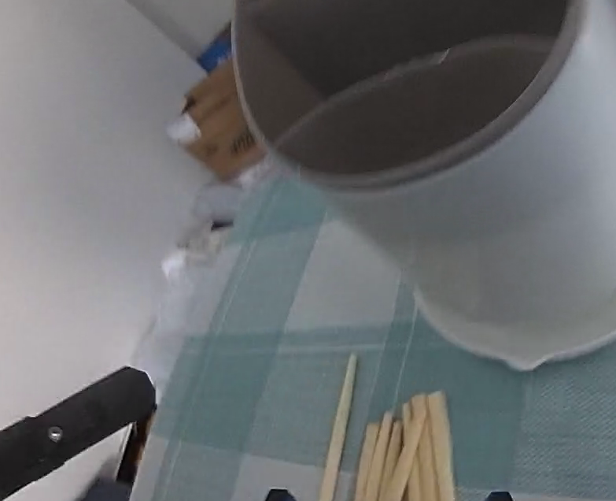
distance camera to the divided holder near (497, 183) ... 100 millimetres.
the surface at (176, 5) camera depth ... 1295 millimetres.
